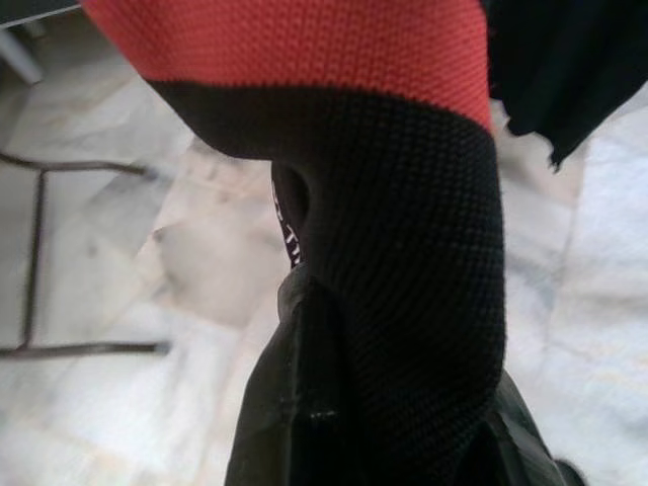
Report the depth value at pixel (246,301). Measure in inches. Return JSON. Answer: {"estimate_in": 34.0}
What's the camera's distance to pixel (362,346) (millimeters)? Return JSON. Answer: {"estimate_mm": 60}
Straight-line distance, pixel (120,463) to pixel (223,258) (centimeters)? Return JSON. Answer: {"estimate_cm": 43.3}
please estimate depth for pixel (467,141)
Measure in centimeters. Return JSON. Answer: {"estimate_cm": 5.6}
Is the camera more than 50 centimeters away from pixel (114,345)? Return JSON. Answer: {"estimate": true}
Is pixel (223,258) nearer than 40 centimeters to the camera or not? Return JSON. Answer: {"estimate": false}
